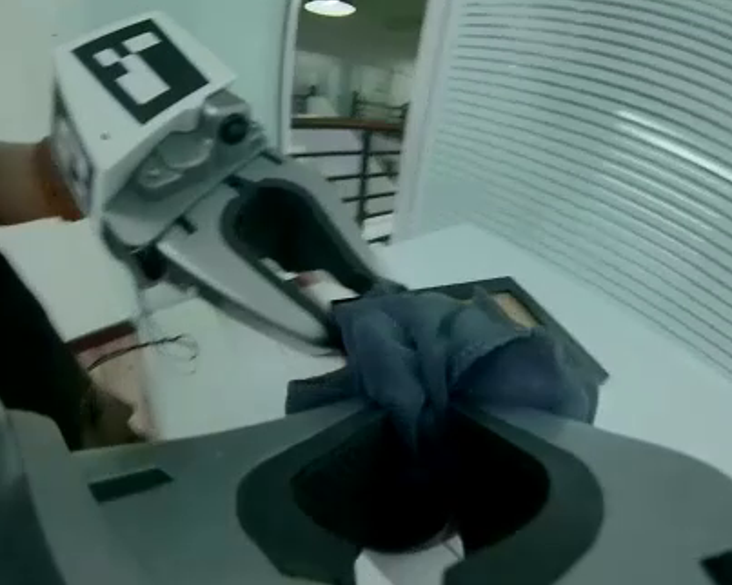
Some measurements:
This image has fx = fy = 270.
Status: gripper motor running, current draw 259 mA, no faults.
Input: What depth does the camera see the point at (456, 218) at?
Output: about 0.541 metres
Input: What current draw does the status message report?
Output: 259 mA
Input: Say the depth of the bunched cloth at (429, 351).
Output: about 0.104 metres
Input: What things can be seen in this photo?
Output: There are two grippers, a bunched blue-grey cloth, a dark-edged flat object, a white table, a striped panel, a railing and a ceiling lamp.
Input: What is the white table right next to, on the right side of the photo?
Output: The white table is next to a panel with horizontal stripes.
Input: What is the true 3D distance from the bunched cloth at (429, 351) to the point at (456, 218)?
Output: about 0.501 metres
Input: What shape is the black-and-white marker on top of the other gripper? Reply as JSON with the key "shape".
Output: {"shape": "square"}
